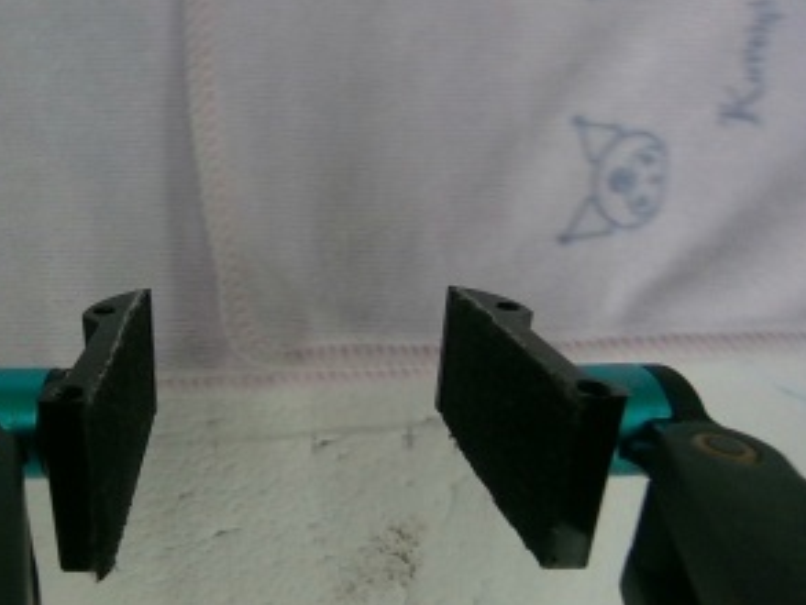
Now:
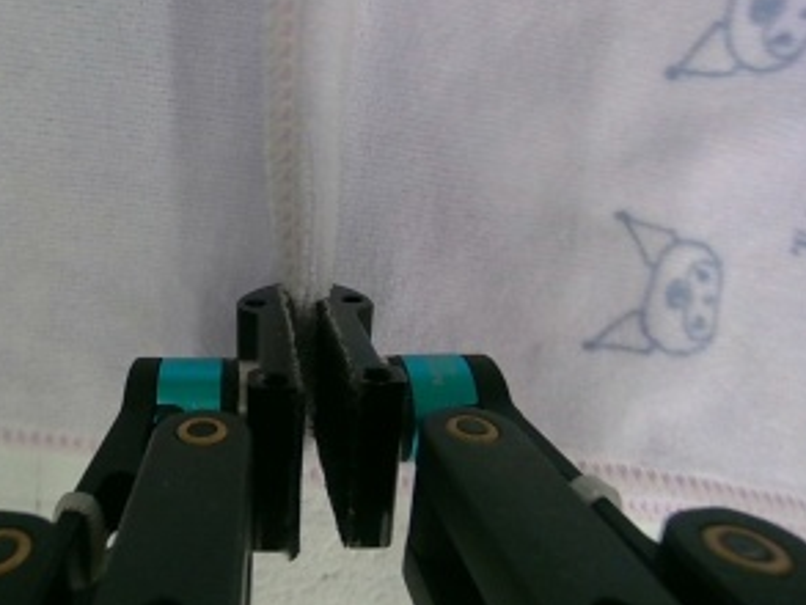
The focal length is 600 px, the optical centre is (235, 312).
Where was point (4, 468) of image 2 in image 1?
out of view
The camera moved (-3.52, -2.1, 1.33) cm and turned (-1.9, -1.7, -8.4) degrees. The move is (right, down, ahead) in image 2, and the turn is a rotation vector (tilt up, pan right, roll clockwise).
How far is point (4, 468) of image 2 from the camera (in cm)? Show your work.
Same point in image 1: out of view, so can't triangulate
Depth by eye ≈ 12.3 cm
